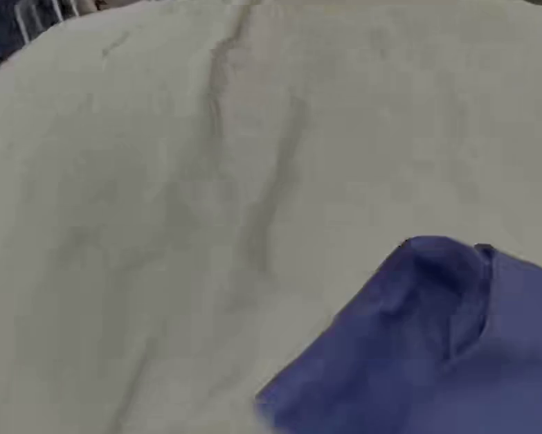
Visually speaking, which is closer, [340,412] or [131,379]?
[340,412]

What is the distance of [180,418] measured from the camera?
0.492ft

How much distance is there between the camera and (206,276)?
0.641 feet

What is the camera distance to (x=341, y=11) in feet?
1.363

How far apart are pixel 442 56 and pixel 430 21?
9.3 centimetres

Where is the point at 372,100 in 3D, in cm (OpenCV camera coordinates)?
(6.9, -8.6, 27.3)

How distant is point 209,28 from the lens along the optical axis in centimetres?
43.7

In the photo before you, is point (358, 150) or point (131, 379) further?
point (358, 150)

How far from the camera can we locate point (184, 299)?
0.189 metres

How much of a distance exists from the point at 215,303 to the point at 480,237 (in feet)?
0.440

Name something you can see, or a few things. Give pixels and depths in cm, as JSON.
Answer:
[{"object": "sleeve", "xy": [333, 418], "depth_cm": 13.4}]

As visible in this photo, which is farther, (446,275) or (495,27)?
(495,27)

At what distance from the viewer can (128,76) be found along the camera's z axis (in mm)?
385

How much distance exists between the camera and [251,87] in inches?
12.32

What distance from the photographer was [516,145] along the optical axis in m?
0.219

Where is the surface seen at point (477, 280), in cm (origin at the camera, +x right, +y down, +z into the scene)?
(9.0, 2.7, 15.3)

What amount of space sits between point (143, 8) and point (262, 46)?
334 millimetres

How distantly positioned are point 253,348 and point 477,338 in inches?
3.73
